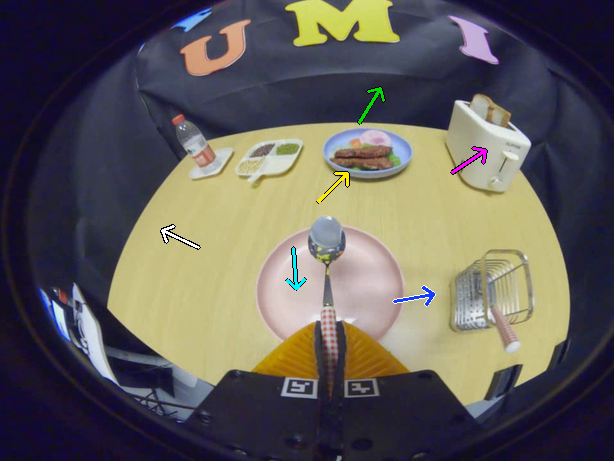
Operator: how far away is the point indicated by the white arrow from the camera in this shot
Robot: Approximately 17.5 in.
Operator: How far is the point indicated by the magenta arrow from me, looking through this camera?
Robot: Approximately 9.3 in.
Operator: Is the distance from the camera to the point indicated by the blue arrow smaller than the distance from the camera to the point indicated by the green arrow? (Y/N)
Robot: Y.
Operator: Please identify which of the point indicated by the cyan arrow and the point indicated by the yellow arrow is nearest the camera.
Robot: The point indicated by the cyan arrow.
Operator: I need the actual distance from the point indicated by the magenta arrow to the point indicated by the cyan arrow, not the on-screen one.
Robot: Approximately 16.9 in.
